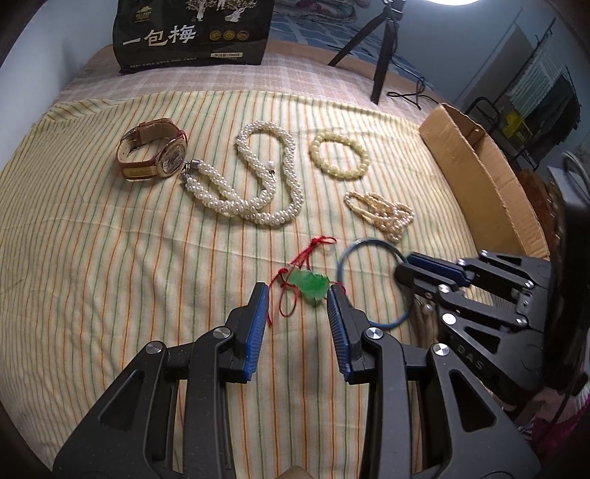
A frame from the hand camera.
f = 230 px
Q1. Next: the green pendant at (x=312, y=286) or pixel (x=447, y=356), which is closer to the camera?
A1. Pretty sure it's pixel (x=447, y=356).

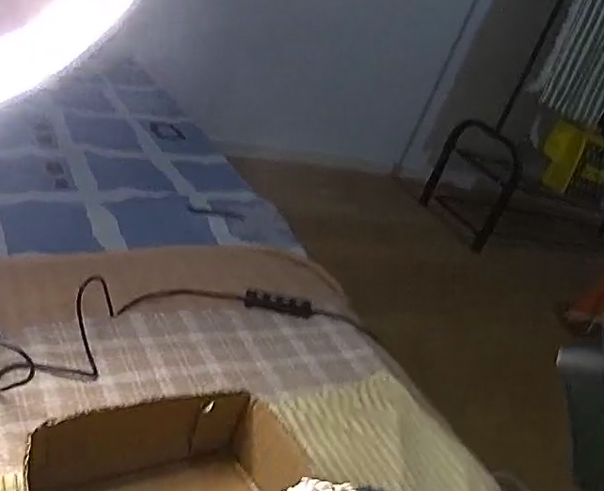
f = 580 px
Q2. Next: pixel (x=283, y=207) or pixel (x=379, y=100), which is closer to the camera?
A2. Pretty sure it's pixel (x=283, y=207).

